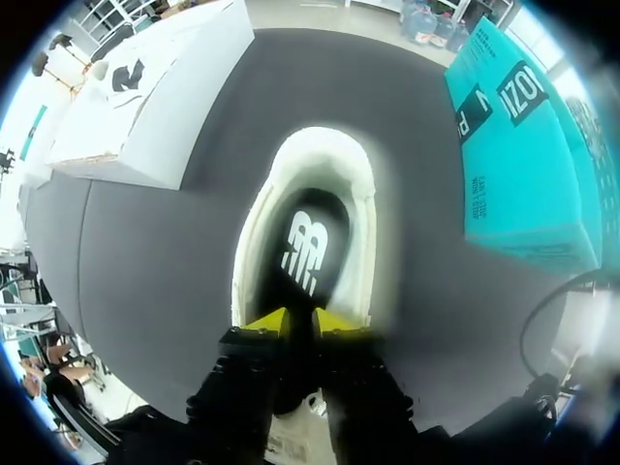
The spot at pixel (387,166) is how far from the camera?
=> 19.3 centimetres
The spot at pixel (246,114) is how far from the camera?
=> 20.3 centimetres
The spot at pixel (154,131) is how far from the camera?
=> 13.2 centimetres
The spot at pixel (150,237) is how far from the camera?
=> 19.9 centimetres
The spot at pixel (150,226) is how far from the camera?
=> 20.0 centimetres
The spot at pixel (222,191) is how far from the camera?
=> 19.8 centimetres
